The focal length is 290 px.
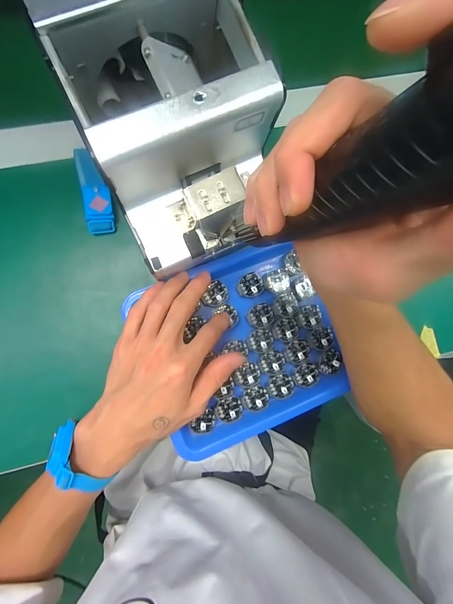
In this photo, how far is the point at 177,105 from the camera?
6.70 inches

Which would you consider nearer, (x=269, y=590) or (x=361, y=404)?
(x=269, y=590)

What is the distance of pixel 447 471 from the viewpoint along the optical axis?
0.756ft

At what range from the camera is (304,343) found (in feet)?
1.02

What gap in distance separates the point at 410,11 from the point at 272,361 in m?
0.27

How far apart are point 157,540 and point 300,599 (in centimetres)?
13.4

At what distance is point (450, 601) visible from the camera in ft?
0.59

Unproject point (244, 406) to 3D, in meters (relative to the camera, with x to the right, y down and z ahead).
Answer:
(0.018, 0.107, 0.296)

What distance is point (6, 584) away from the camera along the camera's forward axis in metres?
0.26

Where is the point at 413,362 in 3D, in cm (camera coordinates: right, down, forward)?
(14.2, 4.6, 22.5)

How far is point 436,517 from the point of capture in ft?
0.69

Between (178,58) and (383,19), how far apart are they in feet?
0.56

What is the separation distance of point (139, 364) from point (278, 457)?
1.090 feet

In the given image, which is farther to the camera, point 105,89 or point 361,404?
point 361,404

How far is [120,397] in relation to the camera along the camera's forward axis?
0.24 metres

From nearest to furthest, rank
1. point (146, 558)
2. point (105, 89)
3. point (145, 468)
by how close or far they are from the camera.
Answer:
1. point (105, 89)
2. point (146, 558)
3. point (145, 468)

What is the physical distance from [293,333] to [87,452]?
220 millimetres

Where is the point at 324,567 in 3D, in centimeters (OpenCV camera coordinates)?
(7.5, 20.7, 22.6)

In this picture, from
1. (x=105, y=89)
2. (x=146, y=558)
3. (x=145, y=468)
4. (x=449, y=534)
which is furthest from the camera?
(x=145, y=468)

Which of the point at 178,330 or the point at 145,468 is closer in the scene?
the point at 178,330

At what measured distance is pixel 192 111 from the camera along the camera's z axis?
171 millimetres

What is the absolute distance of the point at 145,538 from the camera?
0.890 ft

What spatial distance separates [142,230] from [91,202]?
0.09 m
